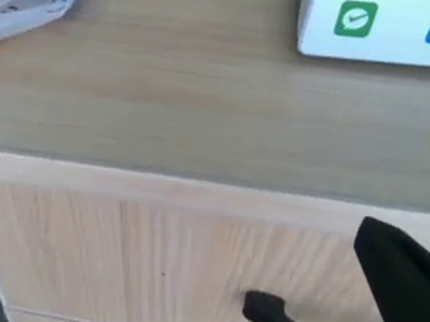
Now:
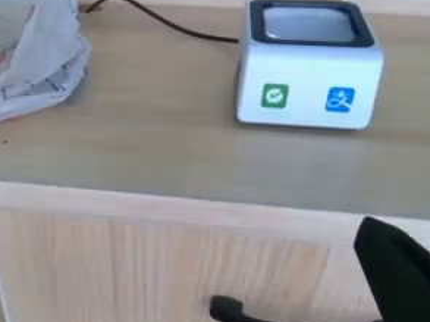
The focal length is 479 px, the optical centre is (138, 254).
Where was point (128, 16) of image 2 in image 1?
out of view
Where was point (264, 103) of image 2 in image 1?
[339, 29]
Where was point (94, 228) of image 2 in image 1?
[100, 208]
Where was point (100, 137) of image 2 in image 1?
[110, 73]
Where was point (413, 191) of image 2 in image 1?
out of view
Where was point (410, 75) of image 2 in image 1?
out of view
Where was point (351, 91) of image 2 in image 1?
out of view
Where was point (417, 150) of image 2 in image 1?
out of view
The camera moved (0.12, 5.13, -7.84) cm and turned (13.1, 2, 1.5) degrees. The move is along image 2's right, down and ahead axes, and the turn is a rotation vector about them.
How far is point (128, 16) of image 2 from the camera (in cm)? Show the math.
In image 1: out of view, so can't triangulate
Depth by eye: about 62.5 cm
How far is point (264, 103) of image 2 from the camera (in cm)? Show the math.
In image 1: (339, 29)
Lens distortion: small
With the camera's turn undone = (339, 29) rotated by (-13.1, -2, -1.5) degrees = (301, 149)
Parallax in y = 149 - 103 = 46 px
Pixels from centre = 149 - 254 = -105 px
Depth = (focal length * move down - pixels from centre * move ahead) / parallax = (479 * 5.13 - (-105) * (-7.84)) / 46 = (2457.27 - 823.2) / 46 = 1634.07 / 46 = 35.5 cm
